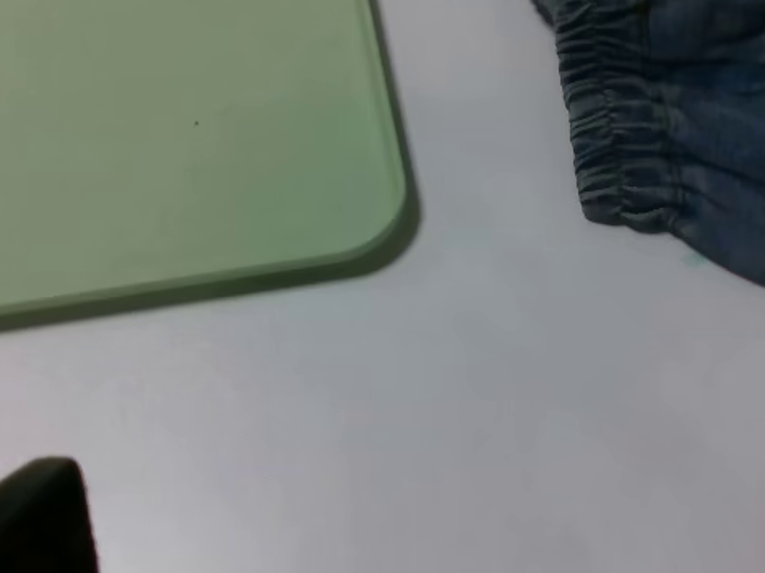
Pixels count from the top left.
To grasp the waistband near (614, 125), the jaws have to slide right.
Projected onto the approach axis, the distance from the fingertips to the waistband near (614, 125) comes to 0.270 m.
